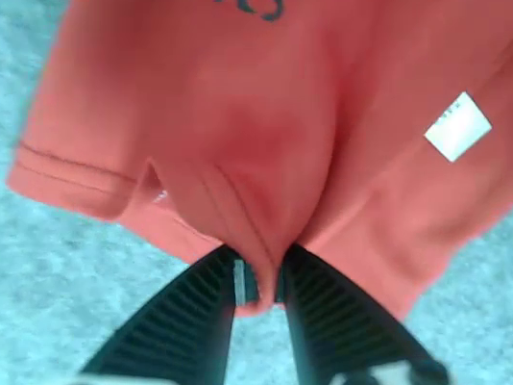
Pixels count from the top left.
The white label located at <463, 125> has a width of 2 centimetres.
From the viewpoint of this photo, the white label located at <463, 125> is 14 centimetres away.
